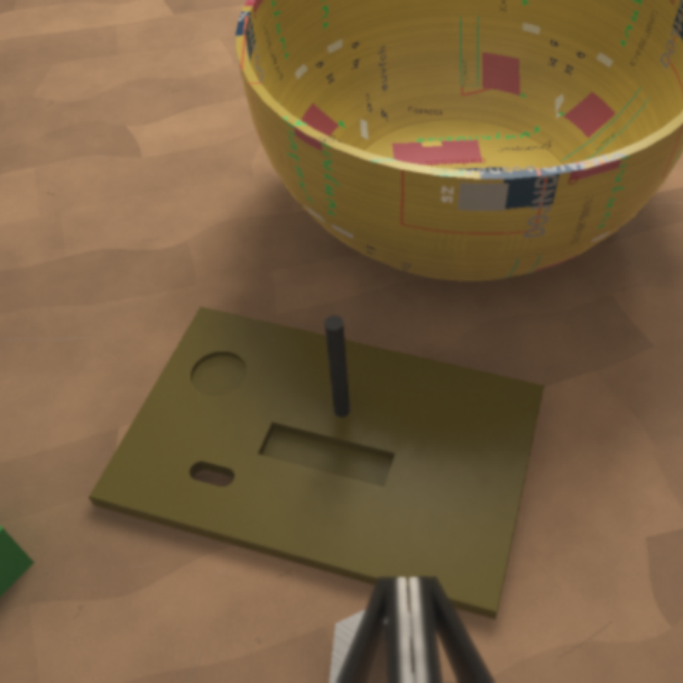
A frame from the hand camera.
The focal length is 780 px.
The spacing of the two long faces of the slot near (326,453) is 2 cm.
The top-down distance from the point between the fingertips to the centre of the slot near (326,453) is 14 cm.
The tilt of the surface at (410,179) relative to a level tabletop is 89 deg.
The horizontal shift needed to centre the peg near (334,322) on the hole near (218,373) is 7 cm.
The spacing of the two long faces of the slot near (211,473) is 1 cm.
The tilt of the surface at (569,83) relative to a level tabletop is 57 deg.
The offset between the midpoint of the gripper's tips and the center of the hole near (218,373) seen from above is 20 cm.
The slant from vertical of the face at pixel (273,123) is 1 deg.
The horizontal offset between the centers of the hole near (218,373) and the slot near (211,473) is 6 cm.
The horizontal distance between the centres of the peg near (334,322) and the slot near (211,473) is 7 cm.
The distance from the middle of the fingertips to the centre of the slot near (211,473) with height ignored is 15 cm.
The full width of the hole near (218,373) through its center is 3 cm.
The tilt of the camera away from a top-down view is 38 deg.
